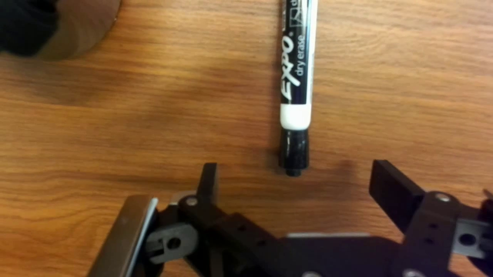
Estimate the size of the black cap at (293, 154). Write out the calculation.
Physical size ≈ 2.9 cm
Endpoints: (293, 176), (295, 130)
Size in pixels = sqrt((295 - 293)^2 + (176 - 130)^2) = 46 px
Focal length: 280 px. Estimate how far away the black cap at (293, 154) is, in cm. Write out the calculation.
Depth = focal length * physical size / size in pixels = 280 * 2.9 / 46 = 17.7 cm
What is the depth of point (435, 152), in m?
0.18
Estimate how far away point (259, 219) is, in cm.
19.2
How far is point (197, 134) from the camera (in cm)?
17.9
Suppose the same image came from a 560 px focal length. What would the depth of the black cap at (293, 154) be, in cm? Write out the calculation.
Depth = focal length * physical size / size in pixels = 560 * 2.9 / 46 = 35.3 cm
